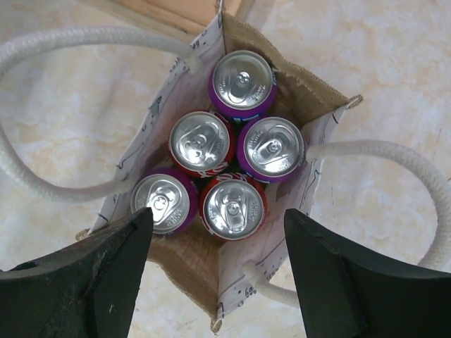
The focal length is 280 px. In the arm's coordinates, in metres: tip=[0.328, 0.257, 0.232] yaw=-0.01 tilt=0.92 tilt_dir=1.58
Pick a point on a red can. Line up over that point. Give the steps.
Red can: pixel (232, 203)
Spot straight below the gripper: (222, 198)
Offset right in the image ≈ 0.010 m
Offset up in the image ≈ -0.004 m
Image right, in the arm's axes = (cos(yaw), sin(yaw)) = (cos(-0.01), sin(-0.01)) = (1.000, -0.010)
Image up, in the arm's axes = (-sin(yaw), cos(yaw)) = (0.010, 1.000)
Move = offset right * image right + offset up * image up = 0.010 * (1.000, -0.010) + (-0.004) * (0.010, 1.000) = (0.010, -0.004) m
Target = tip + move = (0.328, 0.257) + (0.010, -0.004) = (0.338, 0.253) m
Length of the move = sqrt(0.010^2 + (-0.004)^2) = 0.011 m
Lined up before the move (within 0.02 m)? 0.011 < 0.02, so yes
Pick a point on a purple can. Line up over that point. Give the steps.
Purple can: pixel (165, 190)
Spot straight below the gripper: (222, 198)
Offset right in the image ≈ -0.052 m
Offset up in the image ≈ 0.007 m
Image right, in the arm's axes = (cos(yaw), sin(yaw)) = (cos(-0.01), sin(-0.01)) = (1.000, -0.010)
Image up, in the arm's axes = (-sin(yaw), cos(yaw)) = (0.010, 1.000)
Move = offset right * image right + offset up * image up = -0.052 * (1.000, -0.010) + 0.007 * (0.010, 1.000) = (-0.052, 0.008) m
Target = tip + move = (0.328, 0.257) + (-0.052, 0.008) = (0.276, 0.265) m
Length of the move = sqrt((-0.052)^2 + 0.008^2) = 0.053 m
Lined up before the move (within 0.02 m)? 0.053 >= 0.02, so no
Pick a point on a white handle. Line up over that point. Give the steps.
White handle: pixel (35, 44)
Spot straight below the gripper: (222, 198)
Offset right in the image ≈ -0.098 m
Offset up in the image ≈ 0.087 m
Image right, in the arm's axes = (cos(yaw), sin(yaw)) = (cos(-0.01), sin(-0.01)) = (1.000, -0.010)
Image up, in the arm's axes = (-sin(yaw), cos(yaw)) = (0.010, 1.000)
Move = offset right * image right + offset up * image up = -0.098 * (1.000, -0.010) + 0.087 * (0.010, 1.000) = (-0.097, 0.088) m
Target = tip + move = (0.328, 0.257) + (-0.097, 0.088) = (0.231, 0.345) m
Length of the move = sqrt((-0.097)^2 + 0.088^2) = 0.131 m
Lined up before the move (within 0.02 m)? 0.131 >= 0.02, so no
